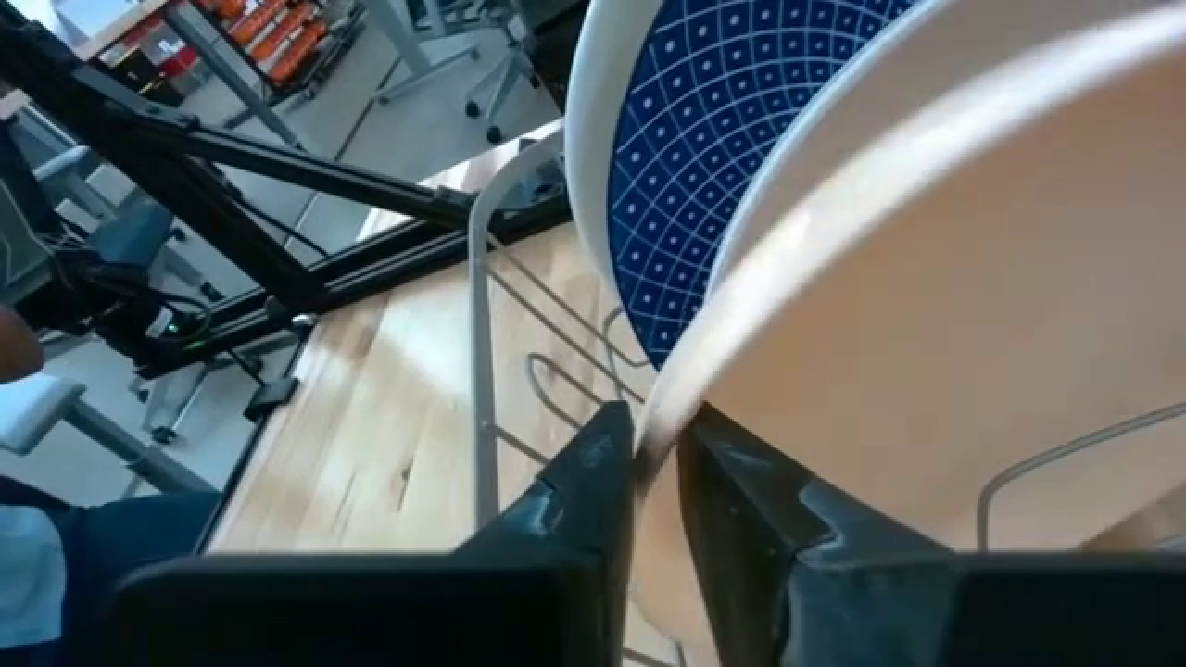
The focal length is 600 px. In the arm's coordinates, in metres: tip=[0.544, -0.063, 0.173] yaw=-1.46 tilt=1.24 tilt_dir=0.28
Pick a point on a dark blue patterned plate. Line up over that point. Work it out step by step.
Dark blue patterned plate: pixel (742, 149)
Going straight down, the gripper lands: below the image
Error right in the image ≈ 0.034 m
Error up in the image ≈ 0.104 m
Image right, in the arm's axes = (cos(yaw), sin(yaw)) = (cos(-1.46), sin(-1.46)) = (0.111, -0.994)
Image up, in the arm's axes = (-sin(yaw), cos(yaw)) = (0.994, 0.111)
Move = error right · image right + error up · image up = 0.034 · (0.111, -0.994) + 0.104 · (0.994, 0.111) = (0.107, -0.022) m
New position = tip + move = (0.544, -0.063) + (0.107, -0.022) = (0.651, -0.085) m
Distance to move = √(0.107² + (-0.022)²) = 0.109 m
Lined up to begin with (within 0.02 m)? 0.109 ≥ 0.02, so no
